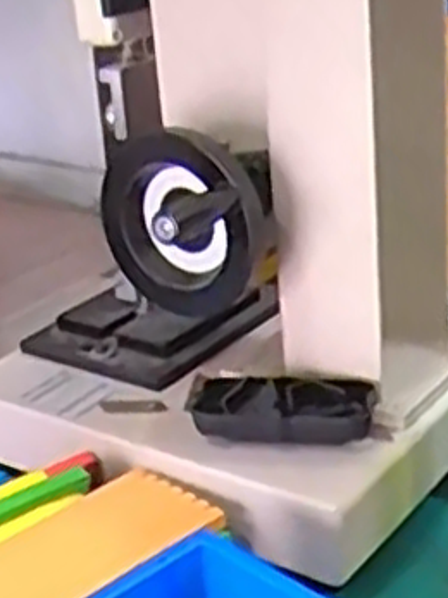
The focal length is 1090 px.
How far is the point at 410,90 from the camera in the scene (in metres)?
0.671

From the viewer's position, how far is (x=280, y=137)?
699 millimetres

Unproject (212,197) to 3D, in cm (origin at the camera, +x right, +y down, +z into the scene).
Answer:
(-0.7, -6.1, 65.3)

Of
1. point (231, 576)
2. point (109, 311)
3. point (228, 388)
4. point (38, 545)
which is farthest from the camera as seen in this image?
point (109, 311)

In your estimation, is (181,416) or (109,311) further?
(109,311)

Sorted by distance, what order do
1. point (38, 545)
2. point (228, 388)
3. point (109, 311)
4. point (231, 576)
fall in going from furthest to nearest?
point (109, 311) → point (228, 388) → point (38, 545) → point (231, 576)

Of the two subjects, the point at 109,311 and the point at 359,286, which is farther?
the point at 109,311

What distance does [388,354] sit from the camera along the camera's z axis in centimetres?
73.0

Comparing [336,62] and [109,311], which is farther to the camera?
[109,311]

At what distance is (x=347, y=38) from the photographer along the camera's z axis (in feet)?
2.088

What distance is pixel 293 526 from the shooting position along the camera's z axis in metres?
0.671

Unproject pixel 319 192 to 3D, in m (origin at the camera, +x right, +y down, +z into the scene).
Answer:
(0.061, -0.068, 0.703)

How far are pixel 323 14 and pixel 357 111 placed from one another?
2.37 inches

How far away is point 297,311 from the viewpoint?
750 millimetres

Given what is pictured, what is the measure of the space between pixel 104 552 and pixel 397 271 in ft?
0.847

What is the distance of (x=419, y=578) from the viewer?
0.685 m

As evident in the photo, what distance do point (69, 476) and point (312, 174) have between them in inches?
9.91

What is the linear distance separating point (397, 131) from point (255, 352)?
23.3 cm

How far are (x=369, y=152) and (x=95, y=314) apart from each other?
1.085 ft

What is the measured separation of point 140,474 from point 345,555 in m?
0.148

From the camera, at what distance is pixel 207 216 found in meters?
0.652

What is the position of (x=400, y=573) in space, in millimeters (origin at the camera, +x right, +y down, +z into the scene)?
(109, 171, 690)

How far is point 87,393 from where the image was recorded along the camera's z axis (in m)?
0.826
